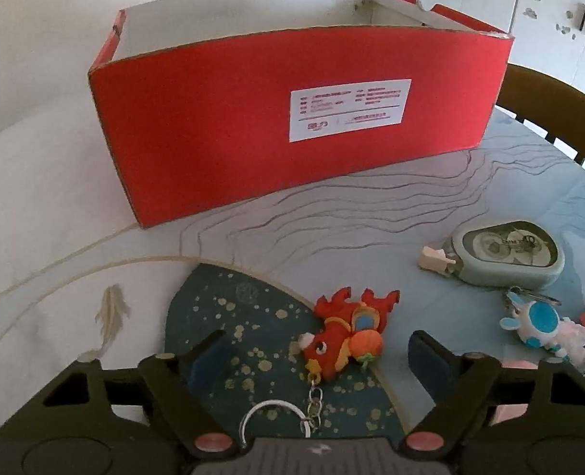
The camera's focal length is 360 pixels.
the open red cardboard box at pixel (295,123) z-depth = 20.0 cm.
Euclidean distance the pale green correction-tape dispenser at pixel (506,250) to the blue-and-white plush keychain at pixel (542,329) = 5.6 cm.
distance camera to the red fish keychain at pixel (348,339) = 15.2 cm.
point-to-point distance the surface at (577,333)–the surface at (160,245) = 24.3 cm.
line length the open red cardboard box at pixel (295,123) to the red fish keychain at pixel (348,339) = 12.3 cm.
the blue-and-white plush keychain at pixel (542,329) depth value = 14.3 cm.
